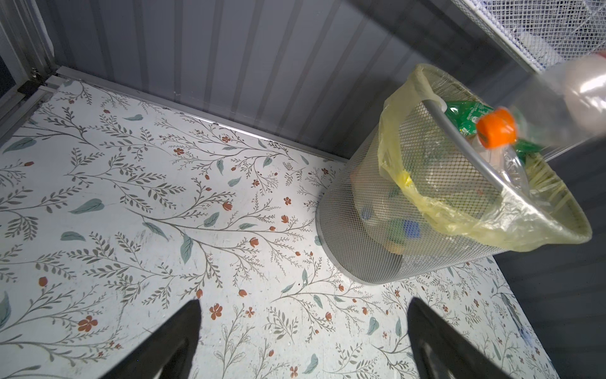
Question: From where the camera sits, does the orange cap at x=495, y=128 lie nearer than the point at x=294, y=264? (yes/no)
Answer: yes

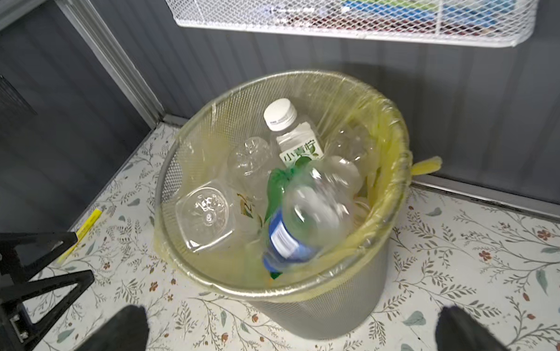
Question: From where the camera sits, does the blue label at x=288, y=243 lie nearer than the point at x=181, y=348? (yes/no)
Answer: yes

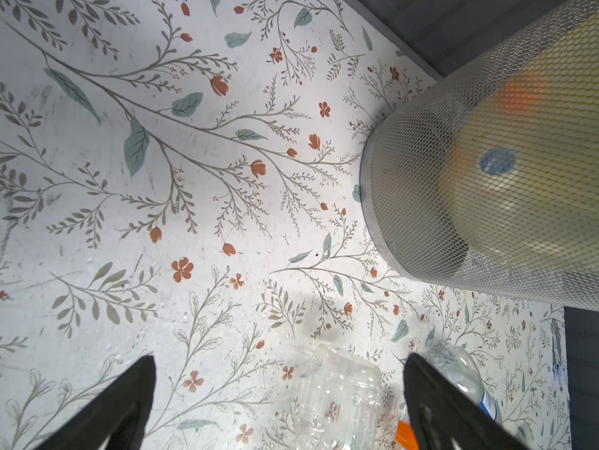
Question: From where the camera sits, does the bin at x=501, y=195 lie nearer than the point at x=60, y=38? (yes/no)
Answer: no

